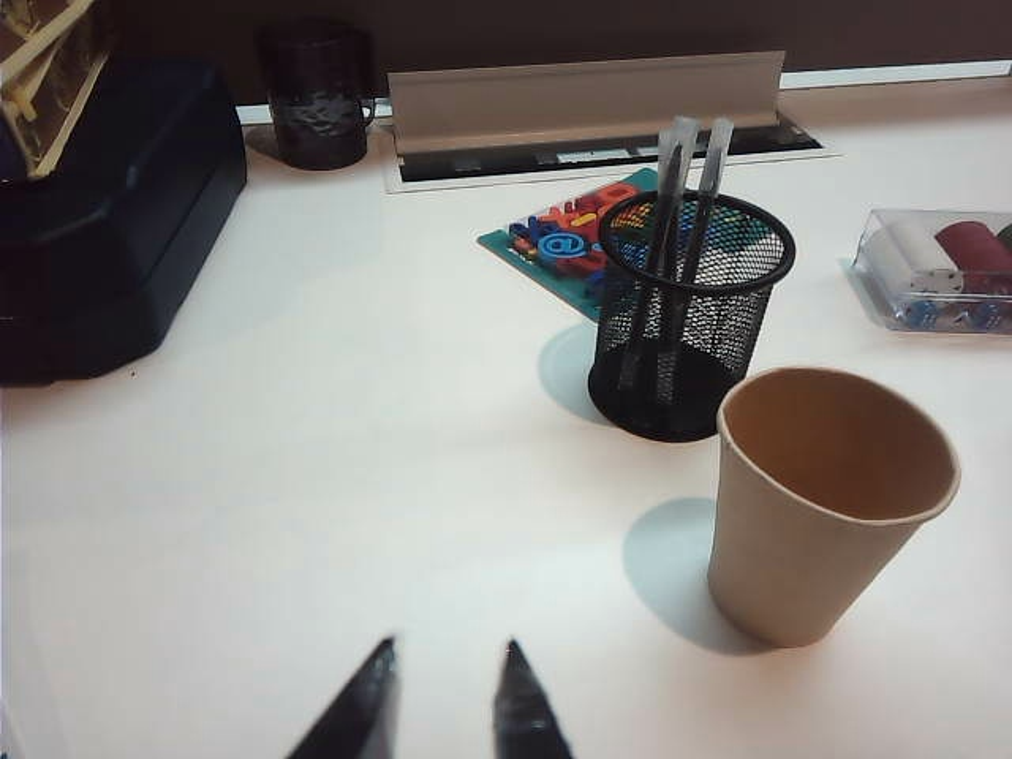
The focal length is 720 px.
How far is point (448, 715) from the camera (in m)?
0.264
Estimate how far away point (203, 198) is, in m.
0.477
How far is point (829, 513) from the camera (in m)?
0.219
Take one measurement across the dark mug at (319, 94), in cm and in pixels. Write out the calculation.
Physical size ≈ 9.4 cm
Opposite edges: (268, 94), (375, 94)
Size in pixels = 375 - 268 = 107 px
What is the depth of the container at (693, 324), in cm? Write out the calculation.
Physical size ≈ 7.5 cm
Opposite edges: (601, 311), (760, 323)
Size in pixels = √((760 - 601)² + (323 - 311)²) = 159 px
Depth = focal length · physical size / size in pixels = 720 · 7.5 / 159 = 34.0 cm
